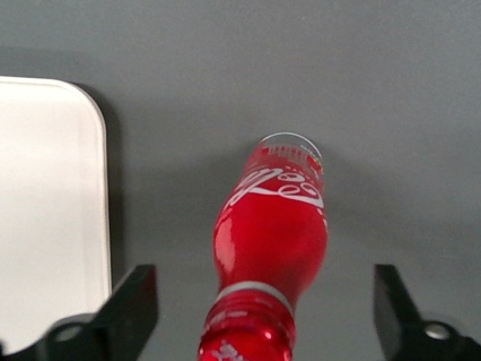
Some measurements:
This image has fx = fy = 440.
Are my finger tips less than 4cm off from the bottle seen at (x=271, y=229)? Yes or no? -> Yes
